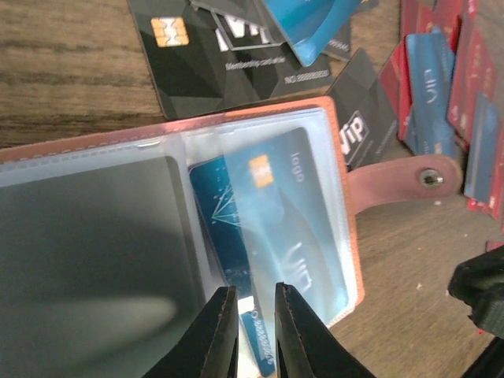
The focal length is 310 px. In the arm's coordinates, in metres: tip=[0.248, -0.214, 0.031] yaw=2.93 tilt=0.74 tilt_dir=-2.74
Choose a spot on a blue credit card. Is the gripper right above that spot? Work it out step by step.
Blue credit card: pixel (478, 175)
Going straight down, the gripper lands at: (217, 283)
Gap right in the picture: about 0.246 m
Gap up in the picture: about 0.041 m
Picture right, in the arm's axes = (cos(yaw), sin(yaw)) = (cos(2.93), sin(2.93)) = (-0.978, 0.210)
Picture up, in the arm's axes = (-sin(yaw), cos(yaw)) = (-0.210, -0.978)
Move = gap right * picture right + gap up * picture up = 0.246 * (-0.978, 0.210) + 0.041 * (-0.210, -0.978) = (-0.249, 0.012) m
Target = tip + move = (0.248, -0.214) + (-0.249, 0.012) = (-0.001, -0.202) m
Length of the move = sqrt((-0.249)^2 + 0.012^2) = 0.249 m
Lined up (within 0.02 m)? 0.249 >= 0.02, so no
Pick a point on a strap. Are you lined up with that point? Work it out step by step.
Strap: pixel (426, 176)
Going straight down, the gripper lands at: (217, 283)
Gap right in the picture: about 0.091 m
Gap up in the picture: about 0.039 m
Picture right, in the arm's axes = (cos(yaw), sin(yaw)) = (cos(2.93), sin(2.93)) = (-0.978, 0.210)
Picture up, in the arm's axes = (-sin(yaw), cos(yaw)) = (-0.210, -0.978)
Move = gap right * picture right + gap up * picture up = 0.091 * (-0.978, 0.210) + 0.039 * (-0.210, -0.978) = (-0.097, -0.019) m
Target = tip + move = (0.248, -0.214) + (-0.097, -0.019) = (0.151, -0.233) m
Length of the move = sqrt((-0.097)^2 + (-0.019)^2) = 0.099 m
Lined up (within 0.02 m)? 0.099 >= 0.02, so no
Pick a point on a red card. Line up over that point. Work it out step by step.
Red card: pixel (475, 76)
Going straight down, the gripper lands at: (217, 283)
Gap right in the picture: about 0.231 m
Gap up in the picture: about 0.118 m
Picture right, in the arm's axes = (cos(yaw), sin(yaw)) = (cos(2.93), sin(2.93)) = (-0.978, 0.210)
Picture up, in the arm's axes = (-sin(yaw), cos(yaw)) = (-0.210, -0.978)
Move = gap right * picture right + gap up * picture up = 0.231 * (-0.978, 0.210) + 0.118 * (-0.210, -0.978) = (-0.251, -0.067) m
Target = tip + move = (0.248, -0.214) + (-0.251, -0.067) = (-0.003, -0.281) m
Length of the move = sqrt((-0.251)^2 + (-0.067)^2) = 0.260 m
Lined up already (within 0.02 m)? 0.260 >= 0.02, so no
